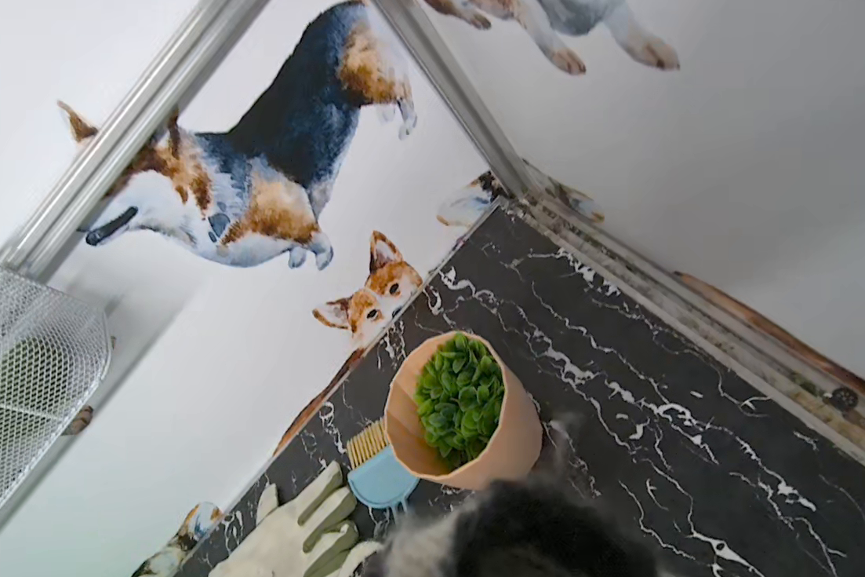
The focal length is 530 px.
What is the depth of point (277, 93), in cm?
56.3
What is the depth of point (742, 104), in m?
0.30
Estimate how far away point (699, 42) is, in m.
0.28
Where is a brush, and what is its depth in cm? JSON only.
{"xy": [383, 483], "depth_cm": 64.7}
